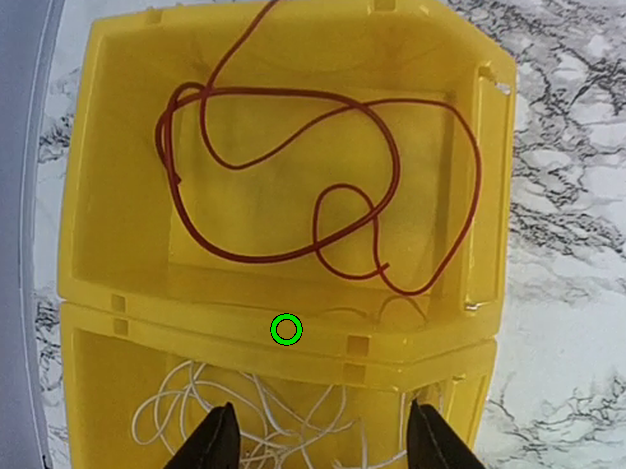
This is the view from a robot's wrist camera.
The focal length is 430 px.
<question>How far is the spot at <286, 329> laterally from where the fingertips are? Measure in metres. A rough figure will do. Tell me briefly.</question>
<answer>0.01 meters to the left or so.</answer>
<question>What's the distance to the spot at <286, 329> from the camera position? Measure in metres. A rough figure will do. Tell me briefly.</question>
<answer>About 0.13 meters.</answer>
